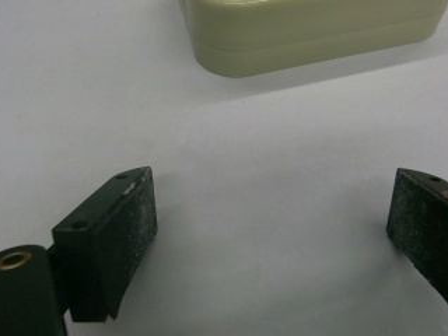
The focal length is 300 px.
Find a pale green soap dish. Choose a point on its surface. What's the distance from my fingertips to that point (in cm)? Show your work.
Where the fingertips would meet: pixel (269, 185), depth: about 11.2 cm
Pale green soap dish: pixel (255, 37), depth: about 12.0 cm
Ahead = object depth - fingertip depth = 12.0 - 11.2 = 0.8 cm
Right of the fingertips: about -0.5 cm
Down from the fingertips: about -5.8 cm
Straight-line distance = sqrt(ahead^2 + right^2 + down^2) = sqrt(0.8^2 + (-0.5)^2 + (-5.8)^2) = 5.9 cm
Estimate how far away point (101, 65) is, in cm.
13.9
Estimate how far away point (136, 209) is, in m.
0.08
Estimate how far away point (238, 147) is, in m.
0.12
